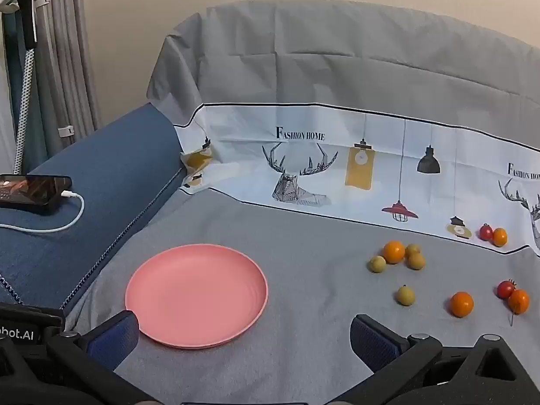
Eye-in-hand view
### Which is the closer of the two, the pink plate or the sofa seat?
the sofa seat

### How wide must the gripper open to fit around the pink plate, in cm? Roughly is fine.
20cm

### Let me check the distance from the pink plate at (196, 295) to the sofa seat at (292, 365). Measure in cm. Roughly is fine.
17cm

